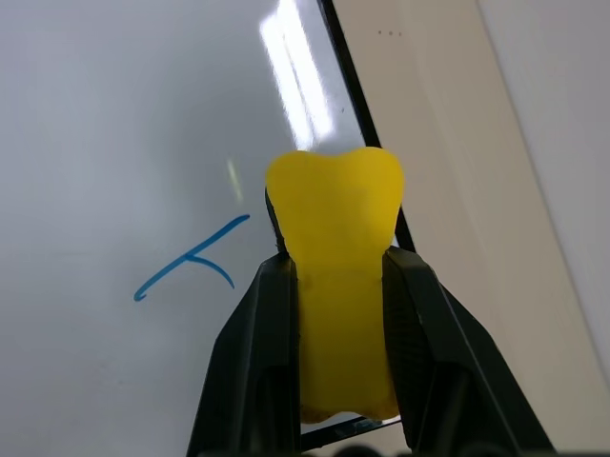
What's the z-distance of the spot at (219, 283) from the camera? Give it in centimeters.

13

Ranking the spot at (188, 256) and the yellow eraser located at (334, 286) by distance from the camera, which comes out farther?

spot at (188, 256)

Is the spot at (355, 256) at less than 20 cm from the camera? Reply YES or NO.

YES

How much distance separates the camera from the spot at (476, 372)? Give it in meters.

0.06

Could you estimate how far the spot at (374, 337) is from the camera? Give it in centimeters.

9

